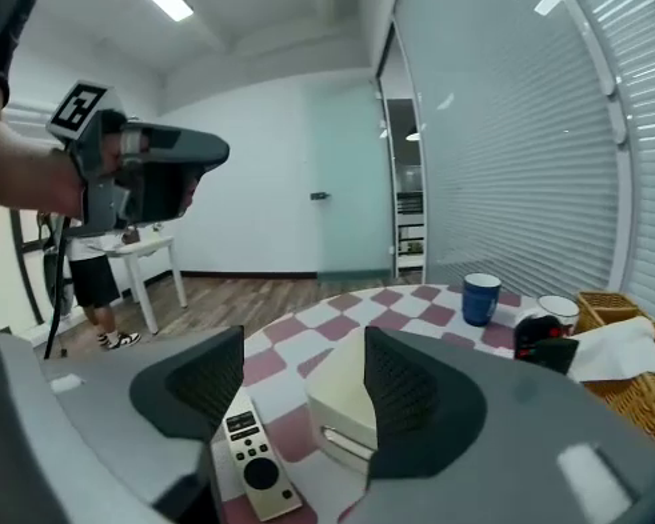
(1) Would you say the spot at (376, 232) lies more than 5m from where the camera is?
1. Yes 2. No
Solution: 2
(2) Compute the depth of the spot at (212, 110) in camera coordinates.
1. 1.9m 2. 1.0m
Solution: 1
(3) camera-to-spot at (284, 230) minus camera-to-spot at (123, 186)?
1. 5.9m 2. 2.2m 3. 3.6m 4. 1.4m
Solution: 2
(4) Give me the depth of the spot at (275, 60).
1. 1.7m 2. 2.5m
Solution: 1
(5) Depth to the spot at (287, 67), please.
1. 3.5m 2. 6.9m 3. 1.7m
Solution: 3
(6) In this picture, how far from the camera is the spot at (412, 231)?
1. 1.2m 2. 2.6m 3. 1.8m 4. 0.8m
Solution: 2
(7) How far is the spot at (123, 186) to the spot at (212, 110)?
1. 2.1m 2. 2.9m
Solution: 2
